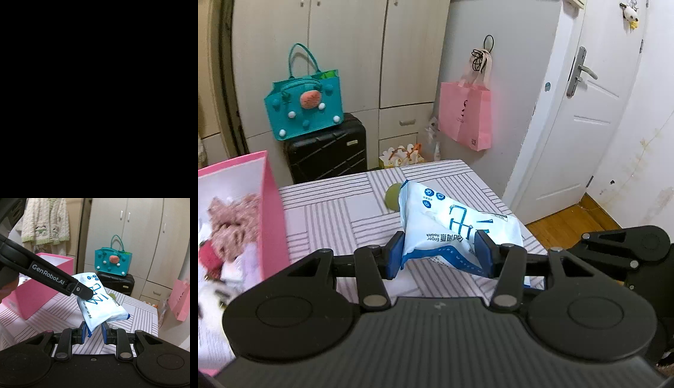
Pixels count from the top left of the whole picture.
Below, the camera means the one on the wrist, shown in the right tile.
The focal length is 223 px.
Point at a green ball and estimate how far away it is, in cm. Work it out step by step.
Pixel: (393, 194)
Edges: (390, 210), (395, 183)
Apparent span = sqrt((395 - 390)^2 + (210 - 183)^2) = 27 px
Real span ≈ 4.5 cm
Depth = focal length * real span / apparent span = 223 * 4.5 / 27 = 37.2 cm
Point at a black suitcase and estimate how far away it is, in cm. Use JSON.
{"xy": [326, 155], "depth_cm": 81.4}
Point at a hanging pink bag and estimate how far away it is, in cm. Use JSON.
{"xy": [466, 116], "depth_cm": 95.1}
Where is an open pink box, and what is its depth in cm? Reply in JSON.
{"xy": [271, 209], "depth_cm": 22.3}
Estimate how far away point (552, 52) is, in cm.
58.4
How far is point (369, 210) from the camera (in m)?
0.352
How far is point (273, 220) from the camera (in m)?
0.223
